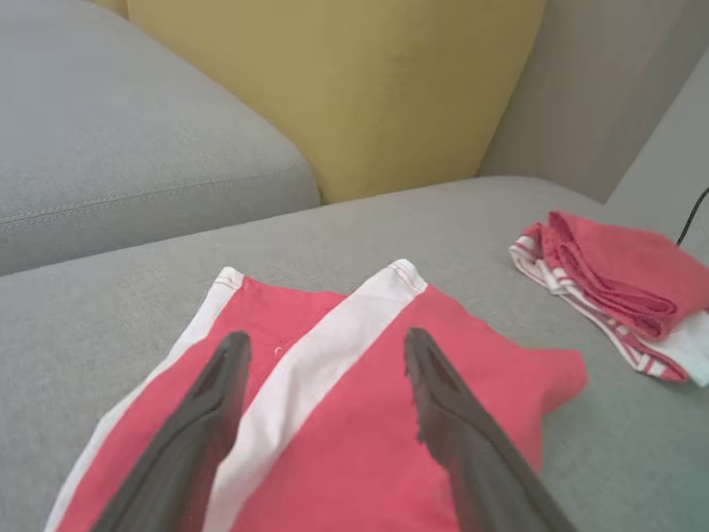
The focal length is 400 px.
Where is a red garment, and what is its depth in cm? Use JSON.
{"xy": [645, 281], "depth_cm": 32.3}
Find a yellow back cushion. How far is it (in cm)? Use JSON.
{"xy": [379, 78], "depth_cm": 50.1}
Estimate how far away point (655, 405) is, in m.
0.263
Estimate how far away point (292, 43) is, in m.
0.590
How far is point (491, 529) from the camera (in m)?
0.059
